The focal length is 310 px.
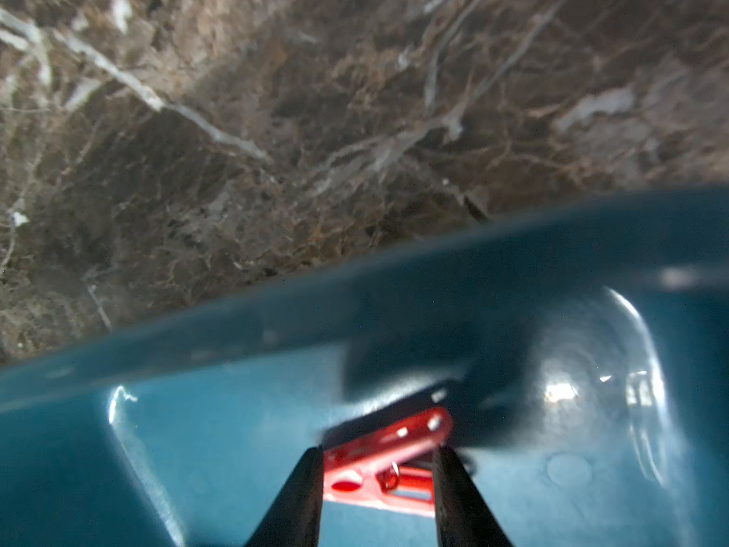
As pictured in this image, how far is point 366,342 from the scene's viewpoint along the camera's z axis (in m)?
0.100

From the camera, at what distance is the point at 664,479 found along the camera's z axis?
0.262 ft

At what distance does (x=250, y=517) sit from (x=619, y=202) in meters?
0.181

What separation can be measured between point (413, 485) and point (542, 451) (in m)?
0.042

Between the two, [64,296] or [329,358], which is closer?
[329,358]

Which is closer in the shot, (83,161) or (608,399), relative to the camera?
(608,399)

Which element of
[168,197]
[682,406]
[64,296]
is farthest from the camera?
[64,296]

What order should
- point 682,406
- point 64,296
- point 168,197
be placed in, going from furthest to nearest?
point 64,296, point 168,197, point 682,406

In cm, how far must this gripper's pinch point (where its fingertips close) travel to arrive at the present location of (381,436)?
0.8

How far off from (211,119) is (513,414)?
0.126m

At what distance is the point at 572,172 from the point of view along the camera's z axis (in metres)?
0.073

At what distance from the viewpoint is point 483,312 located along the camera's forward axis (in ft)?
0.281

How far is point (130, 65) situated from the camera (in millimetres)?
103

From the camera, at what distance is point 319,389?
0.362ft

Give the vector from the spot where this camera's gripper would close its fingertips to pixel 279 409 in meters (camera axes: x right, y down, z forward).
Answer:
(-0.037, -0.004, 0.025)

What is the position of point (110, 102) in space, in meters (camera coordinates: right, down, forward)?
(-0.087, -0.054, 0.110)

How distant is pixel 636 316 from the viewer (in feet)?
0.241

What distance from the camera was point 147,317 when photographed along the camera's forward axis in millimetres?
133

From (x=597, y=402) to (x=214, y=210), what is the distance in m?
0.130

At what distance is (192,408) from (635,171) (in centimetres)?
16.9

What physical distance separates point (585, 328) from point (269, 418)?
0.369 ft

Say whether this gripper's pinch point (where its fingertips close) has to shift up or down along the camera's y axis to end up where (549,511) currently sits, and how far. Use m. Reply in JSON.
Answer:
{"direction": "down", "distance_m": 0.018}

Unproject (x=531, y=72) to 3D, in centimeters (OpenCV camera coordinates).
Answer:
(3.9, -4.3, 7.1)

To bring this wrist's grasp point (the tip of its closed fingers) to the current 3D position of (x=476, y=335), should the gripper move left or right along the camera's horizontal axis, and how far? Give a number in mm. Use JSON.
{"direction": "right", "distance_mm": 28}

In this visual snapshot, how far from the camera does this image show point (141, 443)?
0.151 m

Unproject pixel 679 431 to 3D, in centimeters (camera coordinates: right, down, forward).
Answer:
(8.2, 3.8, 7.5)

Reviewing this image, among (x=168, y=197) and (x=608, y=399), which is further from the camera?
(x=168, y=197)
